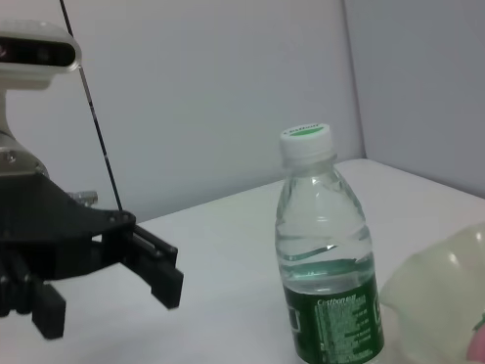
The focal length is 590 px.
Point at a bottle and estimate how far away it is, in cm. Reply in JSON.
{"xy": [325, 255], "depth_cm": 35.5}
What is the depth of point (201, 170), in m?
0.827
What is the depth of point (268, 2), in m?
0.777
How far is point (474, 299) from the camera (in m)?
0.430
